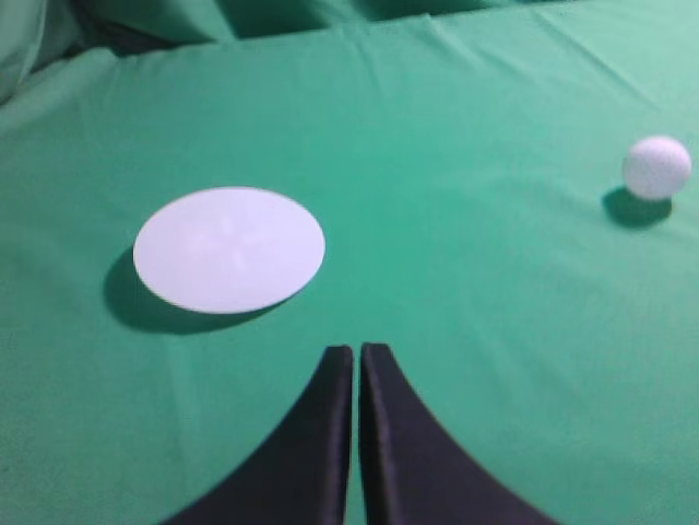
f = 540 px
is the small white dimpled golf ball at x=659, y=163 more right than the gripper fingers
yes
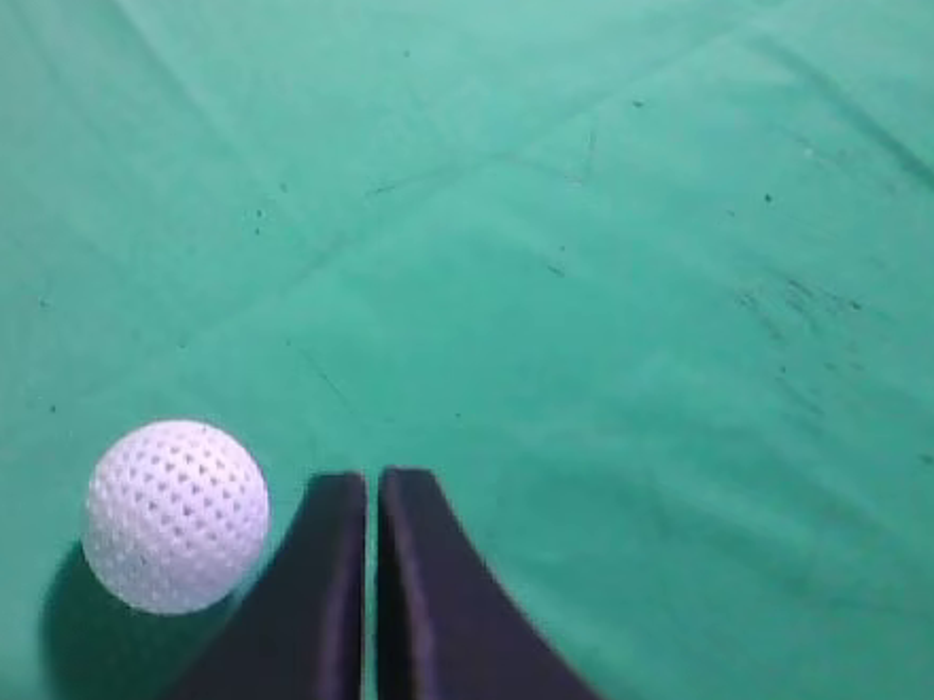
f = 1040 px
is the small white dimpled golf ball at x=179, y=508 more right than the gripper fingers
no
